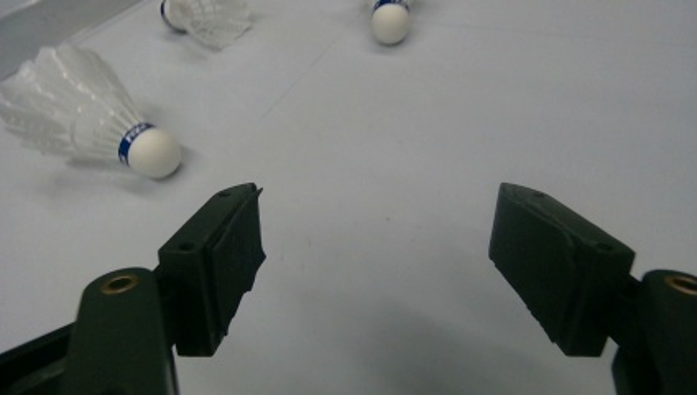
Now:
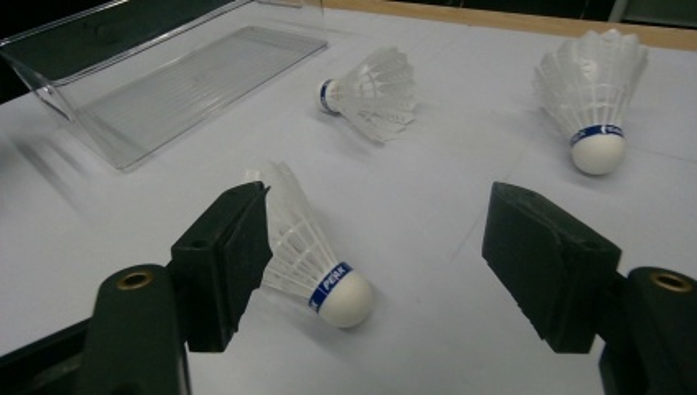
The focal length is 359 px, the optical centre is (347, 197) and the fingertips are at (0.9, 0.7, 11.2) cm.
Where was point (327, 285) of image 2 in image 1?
[130, 138]
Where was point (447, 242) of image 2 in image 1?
[260, 110]
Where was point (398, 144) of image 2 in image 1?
[234, 47]
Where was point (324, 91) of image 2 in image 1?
[163, 9]
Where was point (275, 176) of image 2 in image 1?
[75, 56]
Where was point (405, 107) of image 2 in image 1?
[241, 16]
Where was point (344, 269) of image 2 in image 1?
[146, 126]
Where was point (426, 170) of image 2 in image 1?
[254, 63]
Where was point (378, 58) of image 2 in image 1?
out of view
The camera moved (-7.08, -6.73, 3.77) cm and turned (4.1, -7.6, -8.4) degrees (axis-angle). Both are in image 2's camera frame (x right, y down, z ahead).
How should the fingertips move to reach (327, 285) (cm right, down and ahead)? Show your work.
In image 1: (130, 138)
Lens distortion: small
Without the rotation = (130, 138) rotated by (-4.1, 7.6, 8.4) degrees = (200, 142)
Disparity in y = 142 - 285 = -143 px
Pixels from centre = 142 - 197 = -55 px
Depth = (focal length · move down - pixels from centre · move ahead) / disparity = (359 · (-6.73) - (-55) · 3.77) / (-143) = (-2416.07 - (-207.35)) / (-143) = -2208.72 / (-143) = 15.4 cm
Right of the camera = (x - centre x) · depth / focal length = (327 - 347) · 15.4 / 359 = -0.9 cm
Down from the camera = (y - centre y) · depth / focal length = (285 - 197) · 15.4 / 359 = 3.8 cm
Offset = (right, down, depth) - fingertips = (-0.9, 3.8, 15.4) - (0.9, 0.7, 11.2) = (-1.8, 3.1, 4.2) cm
Between the fingers? no
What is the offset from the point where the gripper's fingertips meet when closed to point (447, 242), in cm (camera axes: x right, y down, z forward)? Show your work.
In image 1: (260, 110)
Lens distortion: small
Without the rotation = (260, 110) rotated by (-4.1, 7.6, 8.4) degrees = (321, 130)
Disparity in x = 321 - 447 = -126 px
Pixels from centre = 321 - 347 = -26 px
Depth = (focal length · move right - pixels from centre · move ahead) / disparity = (359 · (-7.08) - (-26) · 3.77) / (-126) = (-2541.72 - (-98.02)) / (-126) = -2443.7 / (-126) = 19.4 cm
Right of the camera = (x - centre x) · depth / focal length = (447 - 347) · 19.4 / 359 = 5.4 cm
Down from the camera = (y - centre y) · depth / focal length = (242 - 197) · 19.4 / 359 = 2.4 cm
Offset = (right, down, depth) - fingertips = (5.4, 2.4, 19.4) - (0.9, 0.7, 11.2) = (4.5, 1.7, 8.2) cm
Between the fingers? no
